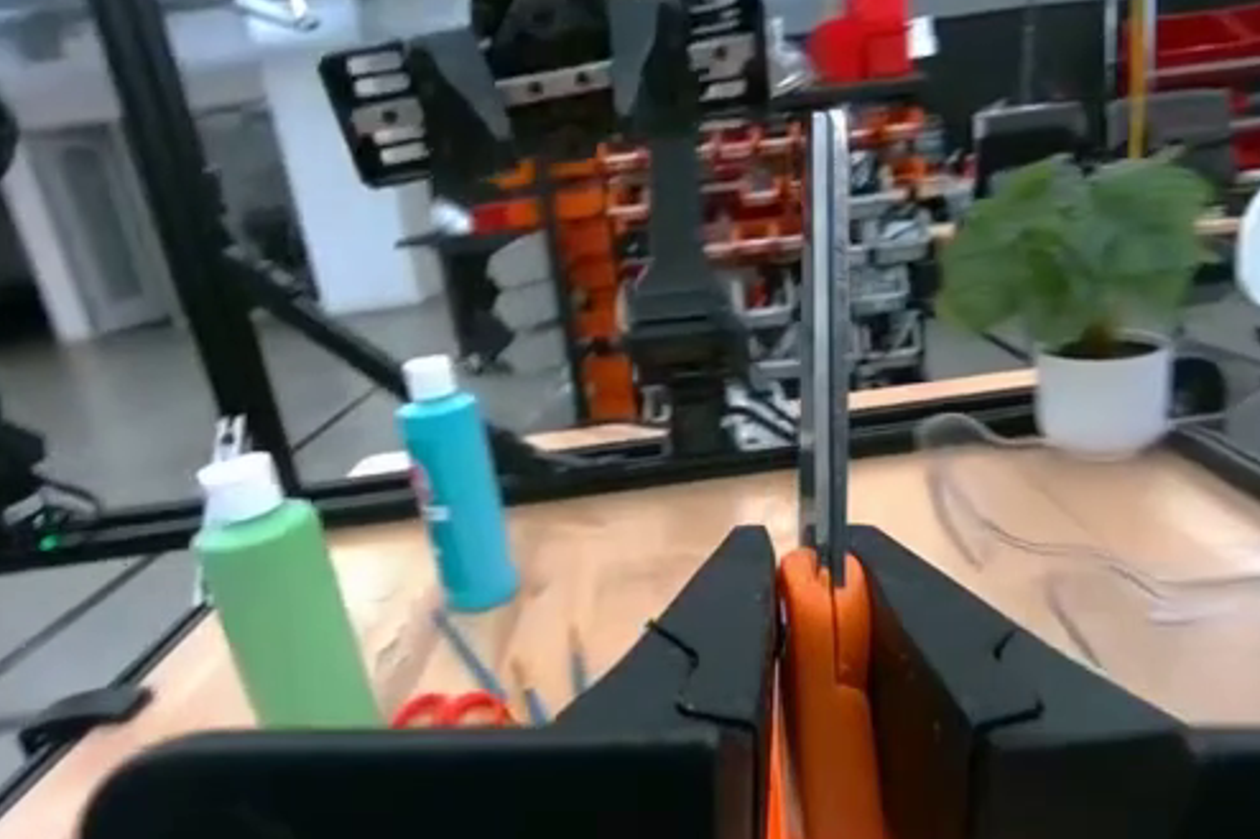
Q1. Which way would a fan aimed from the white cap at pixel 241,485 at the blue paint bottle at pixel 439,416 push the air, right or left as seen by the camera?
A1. Right.

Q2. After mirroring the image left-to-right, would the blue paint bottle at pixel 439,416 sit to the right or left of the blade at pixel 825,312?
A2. Right.

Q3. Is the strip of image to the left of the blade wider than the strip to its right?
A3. Yes.

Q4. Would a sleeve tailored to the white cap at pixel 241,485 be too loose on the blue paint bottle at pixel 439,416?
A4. No.

